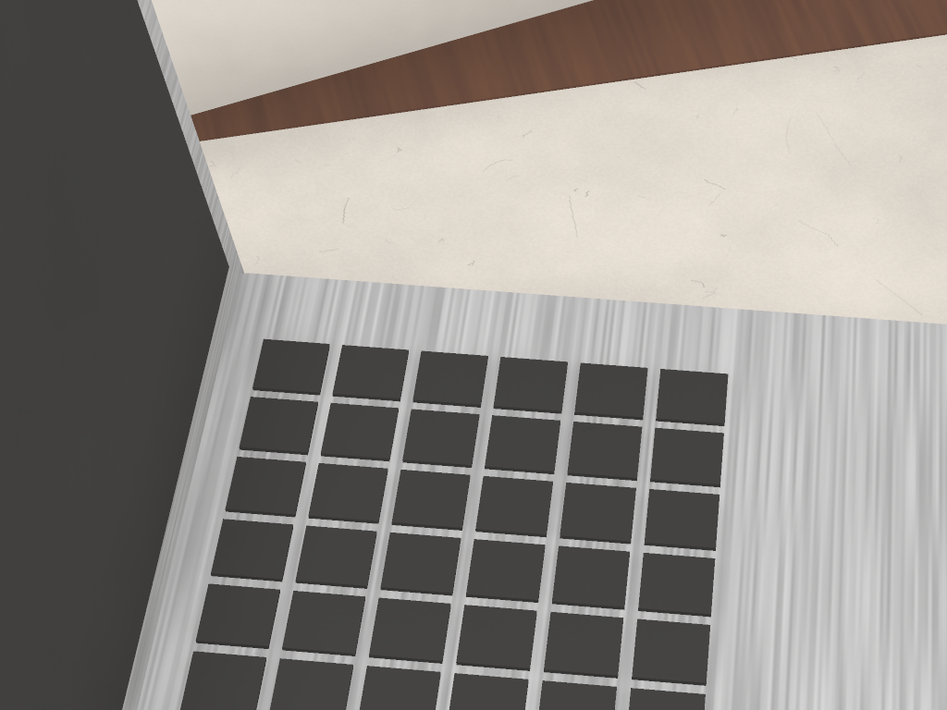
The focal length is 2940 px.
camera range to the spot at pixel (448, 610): 64 cm
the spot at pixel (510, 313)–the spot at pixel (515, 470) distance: 5 cm
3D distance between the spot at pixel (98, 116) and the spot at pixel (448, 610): 13 cm
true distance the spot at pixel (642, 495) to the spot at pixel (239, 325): 11 cm
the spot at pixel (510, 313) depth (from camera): 71 cm
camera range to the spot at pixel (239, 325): 71 cm
